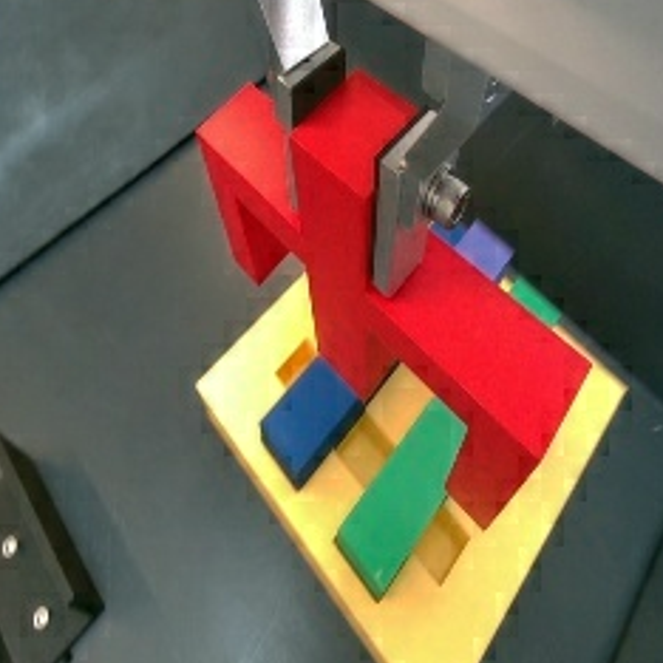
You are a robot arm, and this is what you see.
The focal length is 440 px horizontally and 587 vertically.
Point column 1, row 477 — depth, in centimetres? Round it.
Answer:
~35 cm
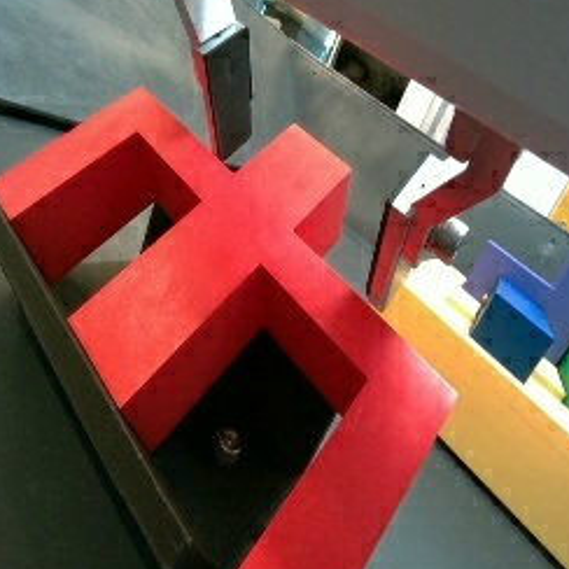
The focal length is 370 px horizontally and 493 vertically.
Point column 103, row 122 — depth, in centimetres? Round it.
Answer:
~15 cm
